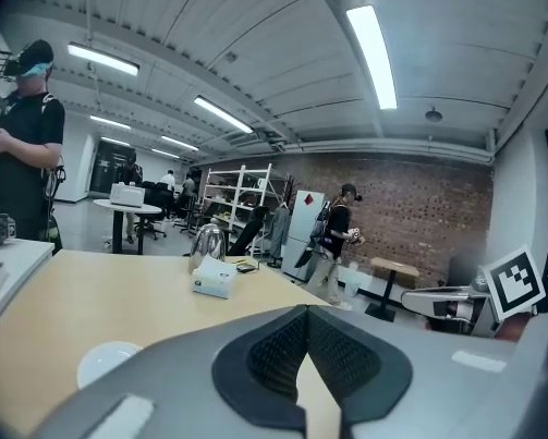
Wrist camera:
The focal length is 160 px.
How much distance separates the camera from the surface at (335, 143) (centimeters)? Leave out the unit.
259.6
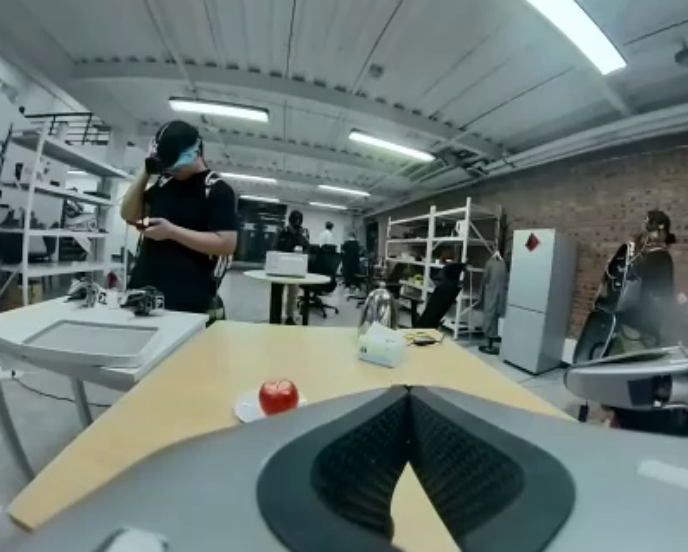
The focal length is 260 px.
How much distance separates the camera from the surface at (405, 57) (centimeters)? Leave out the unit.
183.6
